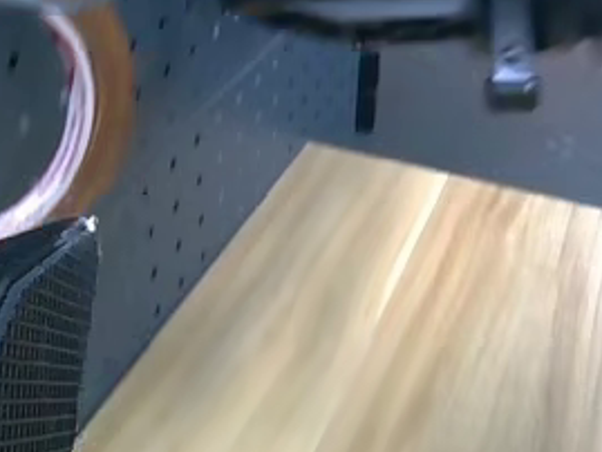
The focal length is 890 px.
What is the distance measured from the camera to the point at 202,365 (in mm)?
426

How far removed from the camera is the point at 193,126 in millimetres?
431

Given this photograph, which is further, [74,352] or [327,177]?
[327,177]

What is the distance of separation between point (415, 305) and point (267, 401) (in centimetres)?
10.1

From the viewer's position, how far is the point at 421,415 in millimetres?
404

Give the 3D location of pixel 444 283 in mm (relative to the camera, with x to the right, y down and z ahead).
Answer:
(77, 30, 481)

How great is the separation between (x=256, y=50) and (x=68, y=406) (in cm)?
40.9

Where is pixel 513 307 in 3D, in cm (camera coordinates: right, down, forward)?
(11.0, 4.2, 46.4)

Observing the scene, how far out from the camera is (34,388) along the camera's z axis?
0.081 m

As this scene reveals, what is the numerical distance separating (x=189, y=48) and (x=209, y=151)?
6.5cm

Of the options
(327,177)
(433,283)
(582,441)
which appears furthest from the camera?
(327,177)

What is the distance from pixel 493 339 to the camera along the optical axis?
0.445 m

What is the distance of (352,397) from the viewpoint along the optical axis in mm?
412

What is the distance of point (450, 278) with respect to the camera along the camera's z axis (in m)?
0.483

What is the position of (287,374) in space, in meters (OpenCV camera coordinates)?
(-0.006, 0.070, 0.423)

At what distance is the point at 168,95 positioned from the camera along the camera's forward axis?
1.317 ft

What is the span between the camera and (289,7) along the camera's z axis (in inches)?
10.10

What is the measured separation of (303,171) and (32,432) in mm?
492

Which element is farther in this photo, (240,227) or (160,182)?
(240,227)

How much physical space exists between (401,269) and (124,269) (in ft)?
0.534

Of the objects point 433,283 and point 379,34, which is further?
point 433,283

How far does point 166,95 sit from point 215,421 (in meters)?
0.148

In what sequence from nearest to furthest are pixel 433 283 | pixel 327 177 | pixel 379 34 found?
pixel 379 34, pixel 433 283, pixel 327 177
